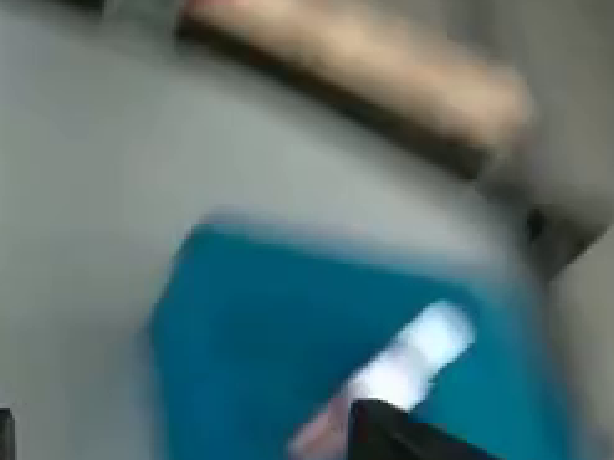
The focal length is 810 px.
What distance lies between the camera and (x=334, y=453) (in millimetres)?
383

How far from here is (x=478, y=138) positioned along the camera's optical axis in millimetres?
647

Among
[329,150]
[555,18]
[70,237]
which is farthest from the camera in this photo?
[555,18]

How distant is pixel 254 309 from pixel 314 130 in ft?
0.661

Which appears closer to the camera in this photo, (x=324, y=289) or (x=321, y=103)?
(x=324, y=289)

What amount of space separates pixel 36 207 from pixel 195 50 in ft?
0.646

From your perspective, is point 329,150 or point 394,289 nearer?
point 394,289

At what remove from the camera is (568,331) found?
568mm

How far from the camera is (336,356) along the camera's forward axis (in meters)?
0.451

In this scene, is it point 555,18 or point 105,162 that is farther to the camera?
point 555,18

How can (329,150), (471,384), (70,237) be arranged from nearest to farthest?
1. (70,237)
2. (471,384)
3. (329,150)

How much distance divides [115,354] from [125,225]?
0.083 m

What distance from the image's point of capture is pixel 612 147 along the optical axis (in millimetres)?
2922

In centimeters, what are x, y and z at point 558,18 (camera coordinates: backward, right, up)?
(-345.6, 92.5, 79.8)

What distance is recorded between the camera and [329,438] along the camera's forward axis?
0.373m

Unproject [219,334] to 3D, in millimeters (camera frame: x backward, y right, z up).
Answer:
(-416, -45, -54)

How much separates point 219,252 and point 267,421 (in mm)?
89

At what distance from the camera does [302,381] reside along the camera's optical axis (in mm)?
425

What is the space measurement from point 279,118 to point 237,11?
8.9 cm

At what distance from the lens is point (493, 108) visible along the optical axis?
0.709 meters

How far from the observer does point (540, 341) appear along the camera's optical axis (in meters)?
0.552

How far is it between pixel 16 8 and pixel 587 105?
109.69 inches

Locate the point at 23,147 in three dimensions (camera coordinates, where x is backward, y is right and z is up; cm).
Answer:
(-41.7, -15.1, 4.5)
